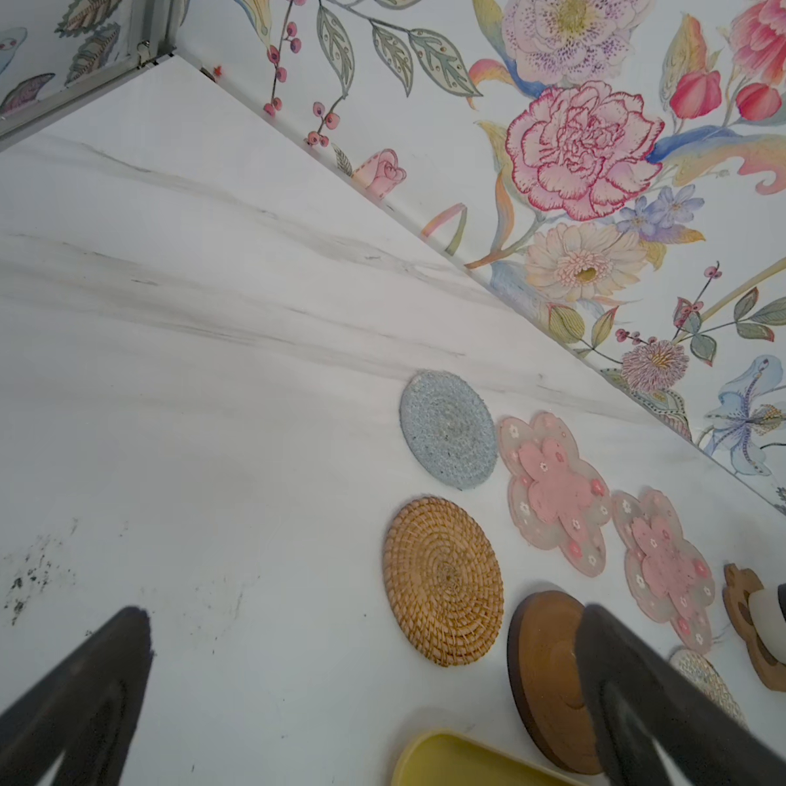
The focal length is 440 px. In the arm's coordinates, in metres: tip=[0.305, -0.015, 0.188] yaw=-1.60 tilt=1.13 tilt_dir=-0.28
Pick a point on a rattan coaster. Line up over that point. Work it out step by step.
Rattan coaster: pixel (442, 571)
Where the gripper would land: (189, 680)
Error right in the picture ~ 0.163 m
Error up in the picture ~ 0.065 m
Picture right, in the arm's axes = (cos(yaw), sin(yaw)) = (cos(-1.60), sin(-1.60)) = (-0.029, -1.000)
Picture up, in the arm's axes = (-sin(yaw), cos(yaw)) = (1.000, -0.029)
Move = error right * picture right + error up * picture up = 0.163 * (-0.029, -1.000) + 0.065 * (1.000, -0.029) = (0.060, -0.165) m
Goal = tip + move = (0.305, -0.015) + (0.060, -0.165) = (0.365, -0.180) m
Length of the move = sqrt(0.060**2 + (-0.165)**2) = 0.176 m
Lined up before moving (within 0.02 m)? 0.176 >= 0.02, so no
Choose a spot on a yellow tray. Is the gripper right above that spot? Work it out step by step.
Yellow tray: pixel (442, 760)
Where the gripper would land: (189, 680)
Error right in the picture ~ 0.150 m
Error up in the picture ~ -0.036 m
Picture right, in the arm's axes = (cos(yaw), sin(yaw)) = (cos(-1.60), sin(-1.60)) = (-0.029, -1.000)
Picture up, in the arm's axes = (-sin(yaw), cos(yaw)) = (1.000, -0.029)
Move = error right * picture right + error up * picture up = 0.150 * (-0.029, -1.000) + (-0.036) * (1.000, -0.029) = (-0.040, -0.149) m
Goal = tip + move = (0.305, -0.015) + (-0.040, -0.149) = (0.265, -0.164) m
Length of the move = sqrt((-0.040)**2 + (-0.149)**2) = 0.154 m
Lined up (within 0.02 m)? 0.154 >= 0.02, so no
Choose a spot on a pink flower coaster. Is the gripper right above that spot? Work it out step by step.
Pink flower coaster: pixel (560, 492)
Where the gripper would land: (189, 680)
Error right in the picture ~ 0.322 m
Error up in the picture ~ 0.150 m
Picture right, in the arm's axes = (cos(yaw), sin(yaw)) = (cos(-1.60), sin(-1.60)) = (-0.029, -1.000)
Picture up, in the arm's axes = (-sin(yaw), cos(yaw)) = (1.000, -0.029)
Move = error right * picture right + error up * picture up = 0.322 * (-0.029, -1.000) + 0.150 * (1.000, -0.029) = (0.141, -0.326) m
Goal = tip + move = (0.305, -0.015) + (0.141, -0.326) = (0.446, -0.341) m
Length of the move = sqrt(0.141**2 + (-0.326)**2) = 0.355 m
Lined up (within 0.02 m)? 0.355 >= 0.02, so no
